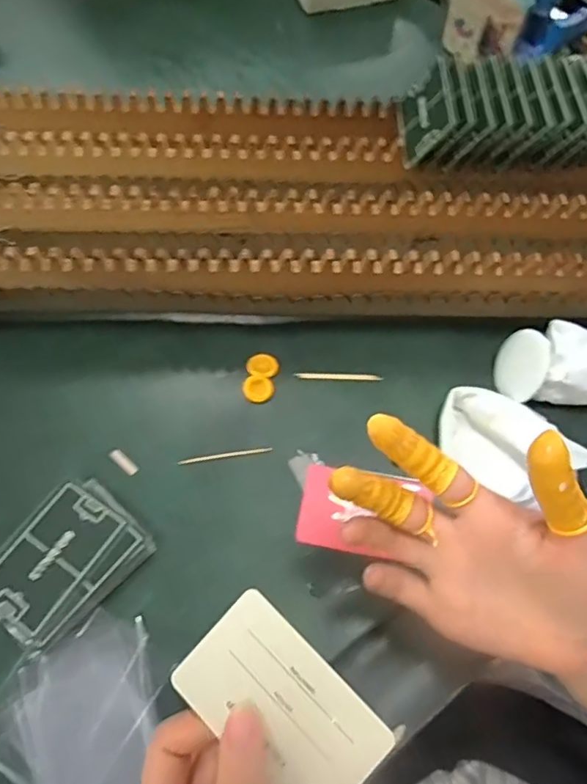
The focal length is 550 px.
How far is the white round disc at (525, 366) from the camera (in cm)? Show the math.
Edges: (522, 329), (522, 403)
Real size ≈ 5.3 cm
Size in the image = 403 − 329 = 74 px
Depth = focal length × real size ÷ size in the image = 550 × 5.3 ÷ 74 = 39.4 cm
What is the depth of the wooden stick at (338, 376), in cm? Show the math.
Edges: (294, 375), (381, 378)
Real size ≈ 6.6 cm
Size in the image = √((381 − 294)² + (378 − 375)²) = 87 px
Depth = focal length × real size ÷ size in the image = 550 × 6.6 ÷ 87 = 41.7 cm
